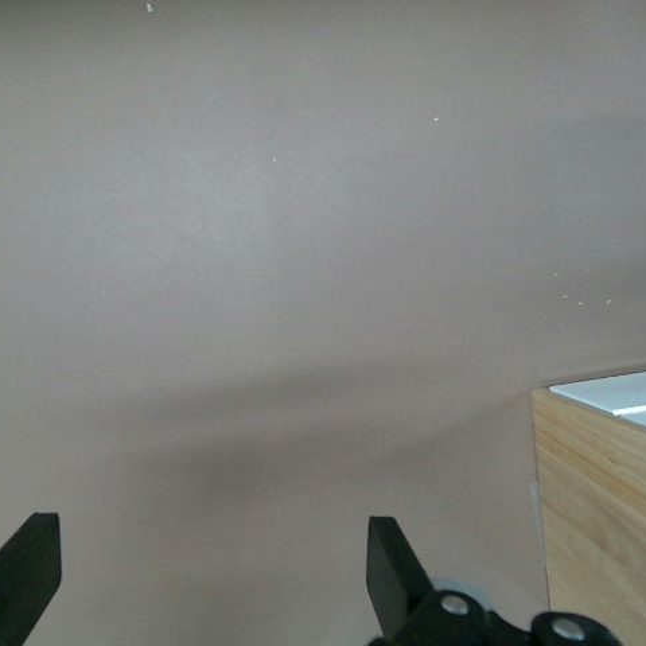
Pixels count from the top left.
Q: how far to the box at (610, 505) from the fingertips
Give it in millimetres. A rough figure will do. Tell me briefly.
A: Estimated at 431 millimeters.
